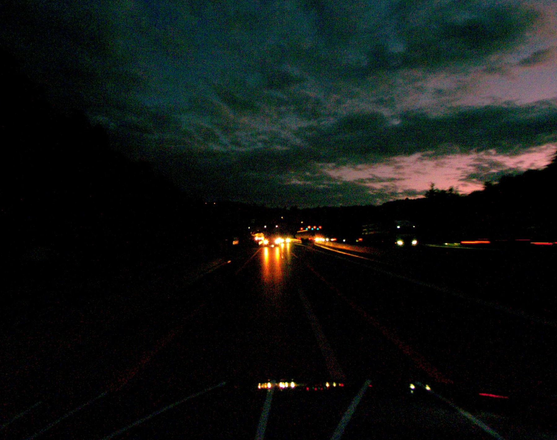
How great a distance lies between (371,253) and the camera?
1653 centimetres

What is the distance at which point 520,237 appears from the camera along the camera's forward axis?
30167 millimetres

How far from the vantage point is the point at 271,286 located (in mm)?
9287

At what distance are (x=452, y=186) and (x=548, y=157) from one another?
3571cm

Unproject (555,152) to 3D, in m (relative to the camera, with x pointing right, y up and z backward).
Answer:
(37.25, 8.93, -39.14)

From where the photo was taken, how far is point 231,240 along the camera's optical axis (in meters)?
62.5

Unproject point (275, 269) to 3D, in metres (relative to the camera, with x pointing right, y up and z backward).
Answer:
(-0.14, -2.53, -14.20)

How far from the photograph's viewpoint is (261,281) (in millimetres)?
10402

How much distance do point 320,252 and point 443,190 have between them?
68646mm

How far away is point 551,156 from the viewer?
3959 cm

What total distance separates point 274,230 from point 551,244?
34.0m

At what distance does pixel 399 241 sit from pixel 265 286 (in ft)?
115

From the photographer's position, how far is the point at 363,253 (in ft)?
59.5

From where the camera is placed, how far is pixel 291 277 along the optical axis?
1136 cm

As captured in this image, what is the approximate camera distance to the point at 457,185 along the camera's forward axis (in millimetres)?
71200

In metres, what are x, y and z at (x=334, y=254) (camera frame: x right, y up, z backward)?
(4.73, -2.95, -23.87)
